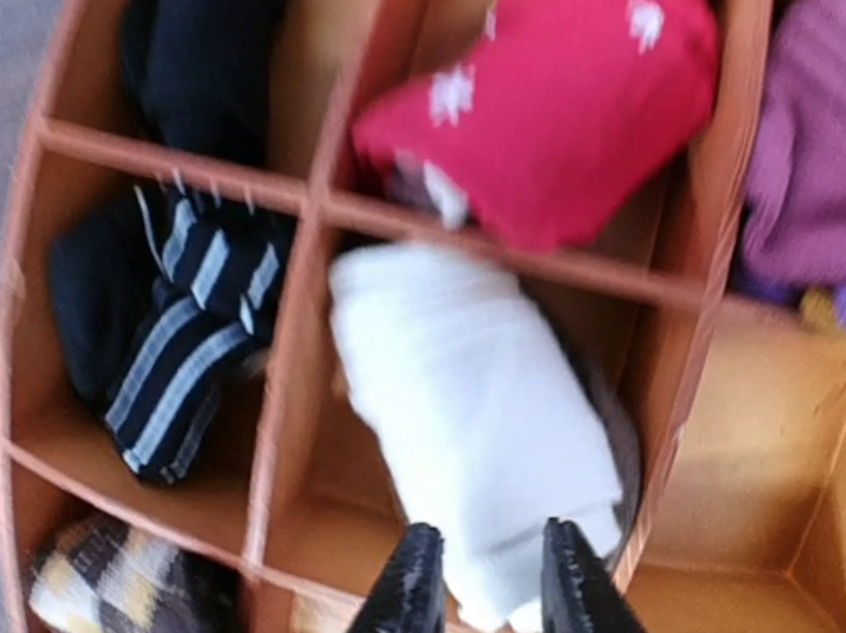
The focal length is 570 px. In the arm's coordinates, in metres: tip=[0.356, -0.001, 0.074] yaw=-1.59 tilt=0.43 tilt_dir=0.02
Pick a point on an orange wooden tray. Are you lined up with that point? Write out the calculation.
Orange wooden tray: at (798, 451)
Spot straight below the gripper: (493, 514)
Offset right in the picture ≈ 0.095 m
Offset up in the picture ≈ -0.012 m, after correcting for the viewing angle (in raw pixels, the point is above the landing spot)
Picture right, in the arm's axes = (cos(yaw), sin(yaw)) = (cos(-1.59), sin(-1.59)) = (-0.019, -1.000)
Picture up, in the arm's axes = (-sin(yaw), cos(yaw)) = (1.000, -0.019)
Move = offset right · picture right + offset up · picture up = 0.095 · (-0.019, -1.000) + (-0.012) · (1.000, -0.019) = (-0.014, -0.095) m
Target = tip + move = (0.356, -0.001) + (-0.014, -0.095) = (0.342, -0.096) m
Distance to move = √((-0.014)² + (-0.095)²) = 0.096 m
Lined up (within 0.02 m)? 0.096 ≥ 0.02, so no
